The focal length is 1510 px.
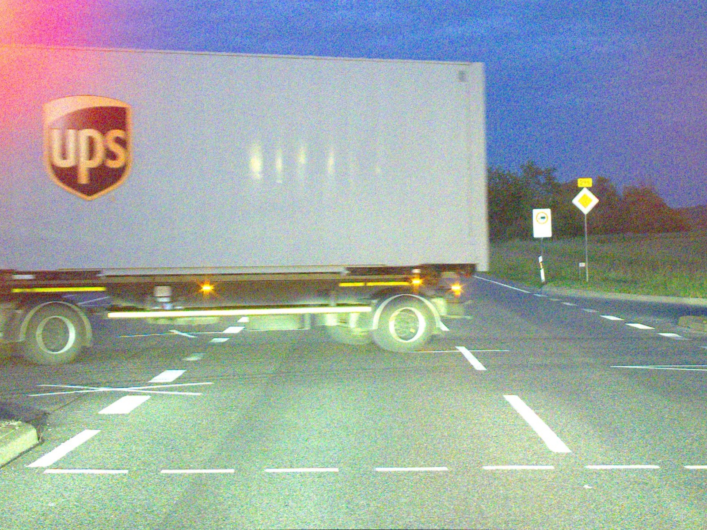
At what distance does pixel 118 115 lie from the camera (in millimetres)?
19098

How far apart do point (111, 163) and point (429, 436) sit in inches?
331

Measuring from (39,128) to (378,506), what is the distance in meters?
11.2

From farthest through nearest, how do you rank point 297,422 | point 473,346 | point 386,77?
point 473,346 → point 386,77 → point 297,422

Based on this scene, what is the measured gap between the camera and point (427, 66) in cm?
2048

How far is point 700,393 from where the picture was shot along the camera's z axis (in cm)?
1537

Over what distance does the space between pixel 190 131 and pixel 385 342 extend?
4848mm

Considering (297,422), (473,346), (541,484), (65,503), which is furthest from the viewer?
(473,346)

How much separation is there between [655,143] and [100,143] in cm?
2914

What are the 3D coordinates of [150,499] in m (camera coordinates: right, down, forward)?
(-1.20, 1.37, 8.93)

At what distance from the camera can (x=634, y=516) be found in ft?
27.5

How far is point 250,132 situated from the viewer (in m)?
19.6

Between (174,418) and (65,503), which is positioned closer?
(65,503)

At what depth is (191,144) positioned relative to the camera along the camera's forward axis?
19.4 meters

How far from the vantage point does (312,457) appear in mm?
10695

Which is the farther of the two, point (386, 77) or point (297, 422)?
point (386, 77)

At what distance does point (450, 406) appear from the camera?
13932 millimetres

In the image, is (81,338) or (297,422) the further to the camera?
(81,338)

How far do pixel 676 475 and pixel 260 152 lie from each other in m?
10.7

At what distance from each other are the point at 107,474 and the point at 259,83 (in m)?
10.5

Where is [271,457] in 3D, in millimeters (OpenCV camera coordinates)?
(-573, 1343, 10639)

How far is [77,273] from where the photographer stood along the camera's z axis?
63.2ft

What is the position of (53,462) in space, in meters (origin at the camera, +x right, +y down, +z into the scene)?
(-2.05, 1.34, 10.38)
